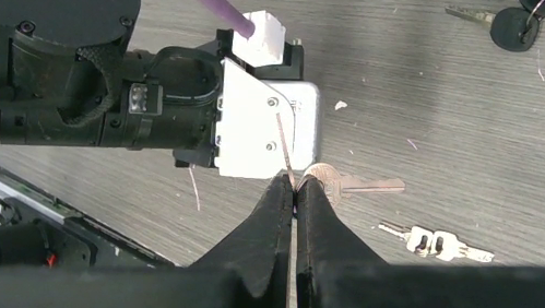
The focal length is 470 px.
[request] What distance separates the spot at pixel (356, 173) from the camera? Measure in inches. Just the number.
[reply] 14.2
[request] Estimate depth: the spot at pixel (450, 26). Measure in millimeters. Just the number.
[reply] 314
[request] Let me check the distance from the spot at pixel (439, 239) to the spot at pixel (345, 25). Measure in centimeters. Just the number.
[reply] 17.4
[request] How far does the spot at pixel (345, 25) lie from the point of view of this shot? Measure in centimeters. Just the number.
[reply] 36.0
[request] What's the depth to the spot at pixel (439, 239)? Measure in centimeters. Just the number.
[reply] 32.4
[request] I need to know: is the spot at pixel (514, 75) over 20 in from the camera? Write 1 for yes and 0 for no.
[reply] 0
